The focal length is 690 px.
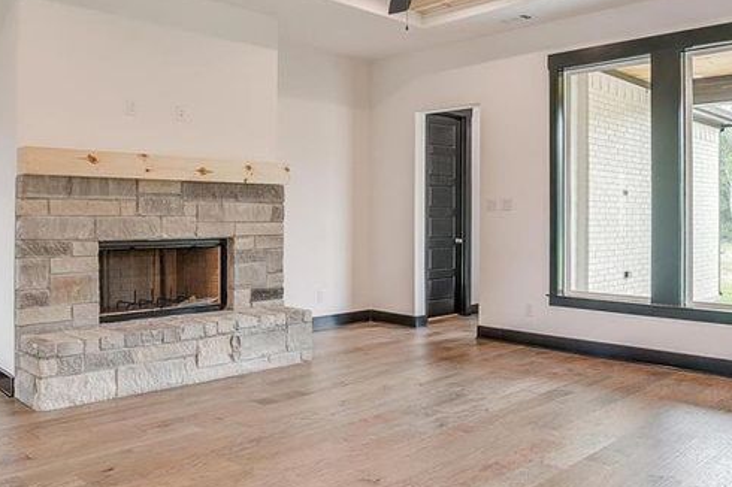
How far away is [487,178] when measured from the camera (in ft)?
21.0

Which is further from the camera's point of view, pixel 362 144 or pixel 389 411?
pixel 362 144

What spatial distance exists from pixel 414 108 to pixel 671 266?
3060 mm

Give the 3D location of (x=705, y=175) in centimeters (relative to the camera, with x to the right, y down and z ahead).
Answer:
(265, -53, 517)

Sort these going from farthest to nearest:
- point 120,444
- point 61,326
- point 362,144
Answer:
1. point 362,144
2. point 61,326
3. point 120,444

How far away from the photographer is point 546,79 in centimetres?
594

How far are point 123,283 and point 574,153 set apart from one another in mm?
3853

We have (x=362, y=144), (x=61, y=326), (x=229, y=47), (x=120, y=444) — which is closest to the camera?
(x=120, y=444)

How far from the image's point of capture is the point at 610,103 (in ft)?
18.9

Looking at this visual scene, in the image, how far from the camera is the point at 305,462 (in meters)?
3.33

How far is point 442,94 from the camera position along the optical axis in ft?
22.2

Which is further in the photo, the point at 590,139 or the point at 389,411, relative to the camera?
the point at 590,139

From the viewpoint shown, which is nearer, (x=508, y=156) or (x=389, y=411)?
(x=389, y=411)

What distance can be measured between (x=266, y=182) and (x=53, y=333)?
1.96 metres

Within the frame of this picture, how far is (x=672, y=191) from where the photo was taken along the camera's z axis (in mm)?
5206

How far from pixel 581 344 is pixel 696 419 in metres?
1.86

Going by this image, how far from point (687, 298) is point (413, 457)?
296 cm

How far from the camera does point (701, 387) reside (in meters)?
4.60

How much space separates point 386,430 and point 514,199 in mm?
3087

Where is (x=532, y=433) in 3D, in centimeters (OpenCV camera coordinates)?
(90, 102, 367)

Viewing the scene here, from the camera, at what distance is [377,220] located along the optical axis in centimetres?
753

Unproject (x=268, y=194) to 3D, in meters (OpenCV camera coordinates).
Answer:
(-0.80, -0.41, 5.82)

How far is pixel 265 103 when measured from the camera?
5.81 m
